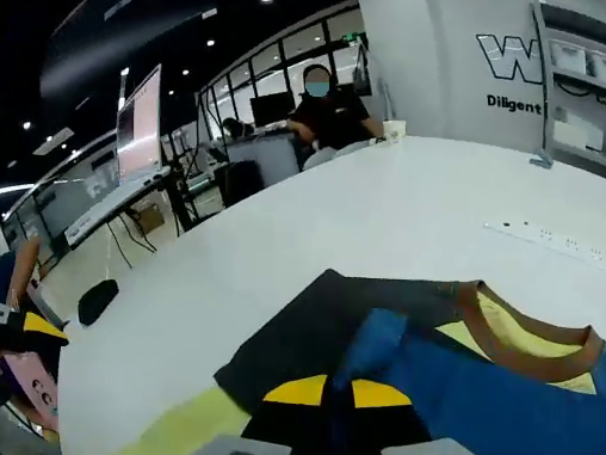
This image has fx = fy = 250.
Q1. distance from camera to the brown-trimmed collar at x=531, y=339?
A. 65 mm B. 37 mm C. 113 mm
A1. C

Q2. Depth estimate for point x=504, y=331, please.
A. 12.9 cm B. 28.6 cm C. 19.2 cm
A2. A

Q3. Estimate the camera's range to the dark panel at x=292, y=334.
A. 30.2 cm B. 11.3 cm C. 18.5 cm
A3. C

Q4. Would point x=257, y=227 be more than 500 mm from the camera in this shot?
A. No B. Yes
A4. A

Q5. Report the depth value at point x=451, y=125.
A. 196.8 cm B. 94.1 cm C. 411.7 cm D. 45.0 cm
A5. A

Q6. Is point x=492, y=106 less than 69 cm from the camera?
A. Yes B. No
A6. B

